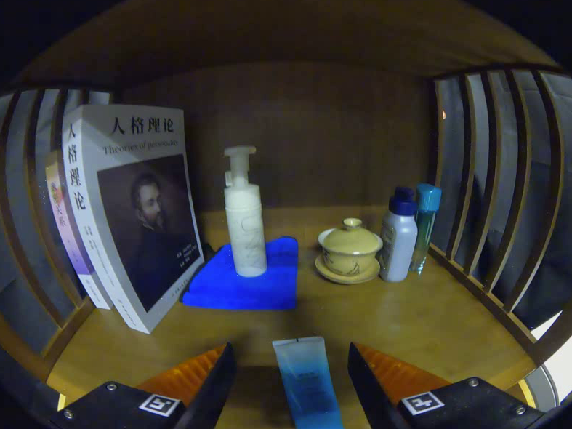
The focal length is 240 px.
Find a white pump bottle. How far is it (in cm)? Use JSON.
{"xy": [245, 214], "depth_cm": 26.0}
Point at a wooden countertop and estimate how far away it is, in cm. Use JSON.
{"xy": [429, 326], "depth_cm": 21.7}
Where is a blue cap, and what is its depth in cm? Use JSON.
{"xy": [402, 207], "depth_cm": 25.7}
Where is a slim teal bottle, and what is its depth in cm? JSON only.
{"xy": [425, 225], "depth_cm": 28.4}
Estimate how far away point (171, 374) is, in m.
0.098
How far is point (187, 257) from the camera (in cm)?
29.9
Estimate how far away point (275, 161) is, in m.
0.332
